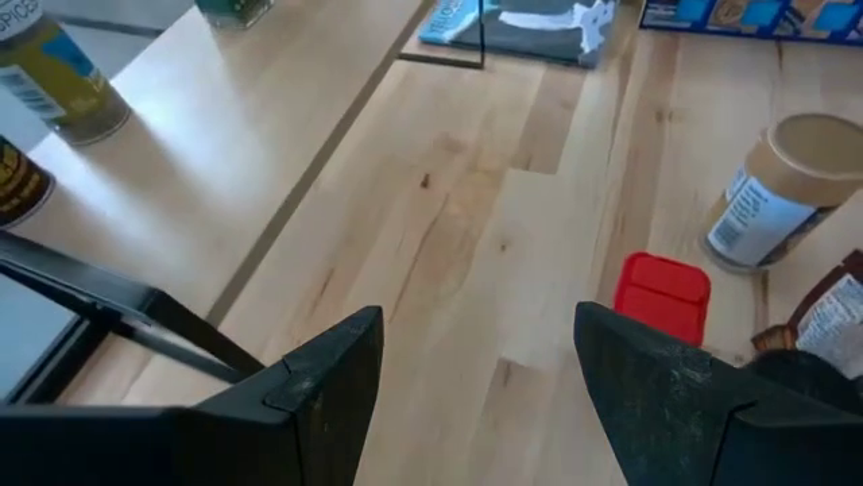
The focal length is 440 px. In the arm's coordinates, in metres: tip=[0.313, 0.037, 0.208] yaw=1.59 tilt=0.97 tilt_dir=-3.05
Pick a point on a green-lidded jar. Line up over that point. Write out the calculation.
Green-lidded jar: pixel (51, 78)
Where the gripper would land: (486, 467)
Offset right in the picture ≈ -0.233 m
Offset up in the picture ≈ 0.177 m
Picture right, in the arm's axes = (cos(yaw), sin(yaw)) = (cos(1.59), sin(1.59)) = (-0.019, 1.000)
Picture up, in the arm's axes = (-sin(yaw), cos(yaw)) = (-1.000, -0.019)
Move = offset right × picture right + offset up × picture up = -0.233 × (-0.019, 1.000) + 0.177 × (-1.000, -0.019) = (-0.173, -0.236) m
Target = tip + move = (0.313, 0.037) + (-0.173, -0.236) = (0.140, -0.199) m
Distance to move = √((-0.173)² + (-0.236)²) = 0.293 m
Lined up to begin with (within 0.02 m)? 0.293 ≥ 0.02, so no
